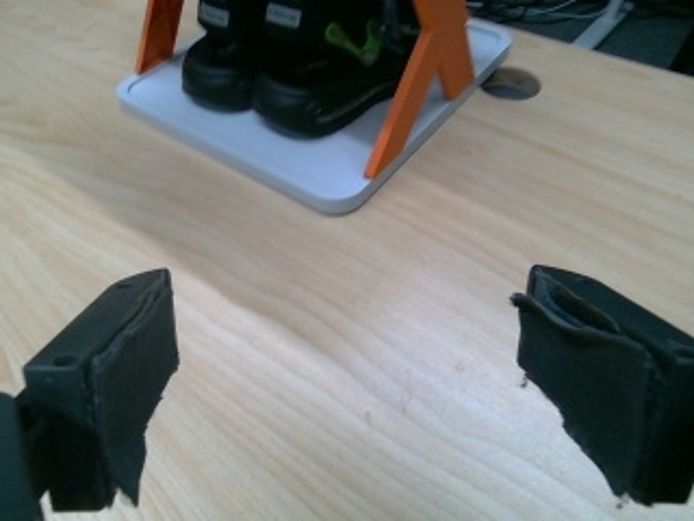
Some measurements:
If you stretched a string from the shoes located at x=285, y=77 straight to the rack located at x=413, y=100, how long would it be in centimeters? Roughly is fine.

9 cm

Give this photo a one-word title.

Footwear

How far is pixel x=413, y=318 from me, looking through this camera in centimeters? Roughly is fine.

26 cm

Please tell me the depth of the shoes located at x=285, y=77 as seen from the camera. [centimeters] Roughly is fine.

32 cm

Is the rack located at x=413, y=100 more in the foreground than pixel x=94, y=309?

no

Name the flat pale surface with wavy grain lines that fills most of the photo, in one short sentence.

It is a light wood-grain tabletop.

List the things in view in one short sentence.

A wood-grain table, black shoes on a grey rack with orange supports, a round hole in the table, some cables in the background and two dark gripper fingers are in view.

